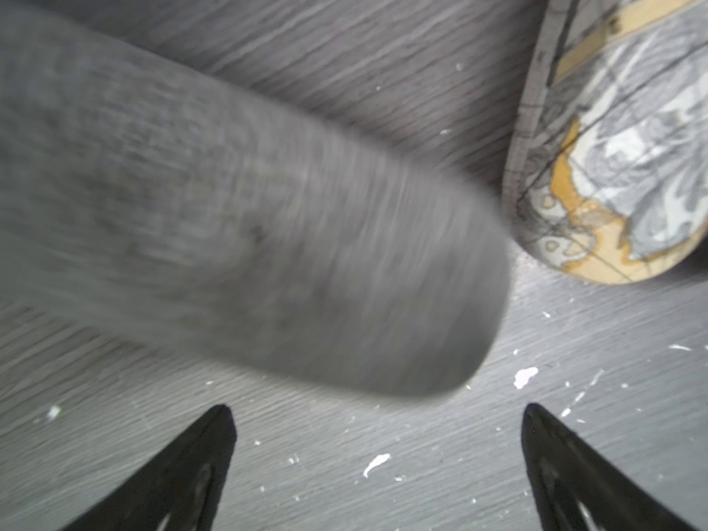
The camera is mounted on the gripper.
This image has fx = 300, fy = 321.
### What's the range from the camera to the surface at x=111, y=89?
Its depth is about 85 millimeters.

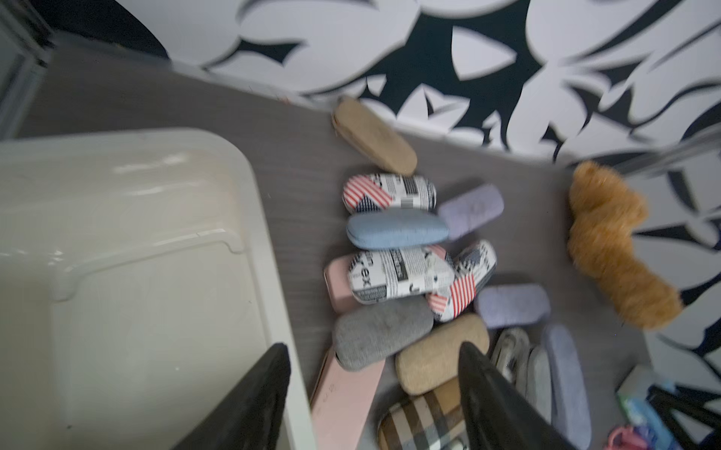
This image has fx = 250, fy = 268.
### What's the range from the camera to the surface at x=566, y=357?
Its depth is about 390 millimeters.

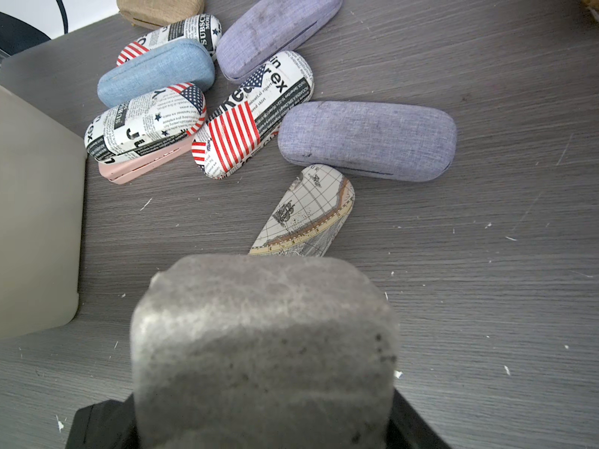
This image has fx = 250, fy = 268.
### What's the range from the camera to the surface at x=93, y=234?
Its depth is about 330 millimeters.

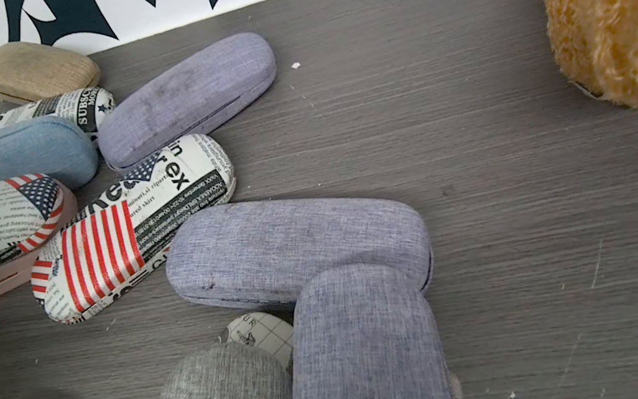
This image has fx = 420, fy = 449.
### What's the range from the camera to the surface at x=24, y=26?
Its depth is about 473 millimeters.

